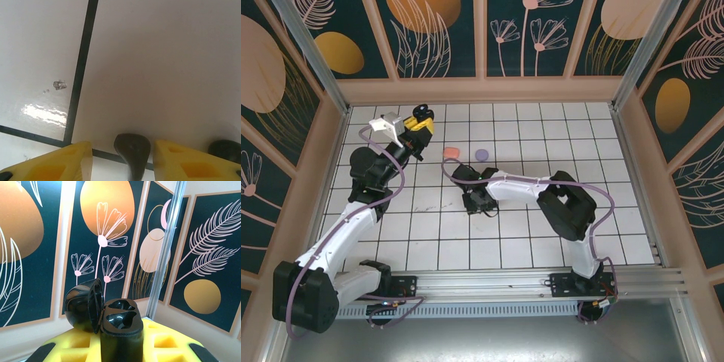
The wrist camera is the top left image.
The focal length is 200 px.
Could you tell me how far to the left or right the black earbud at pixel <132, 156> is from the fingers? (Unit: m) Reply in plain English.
Laterally, the black earbud at pixel <132, 156> lies away from the gripper tips by 0.004 metres to the right.
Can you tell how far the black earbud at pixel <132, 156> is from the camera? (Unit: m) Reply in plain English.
The black earbud at pixel <132, 156> is at a depth of 0.088 metres.
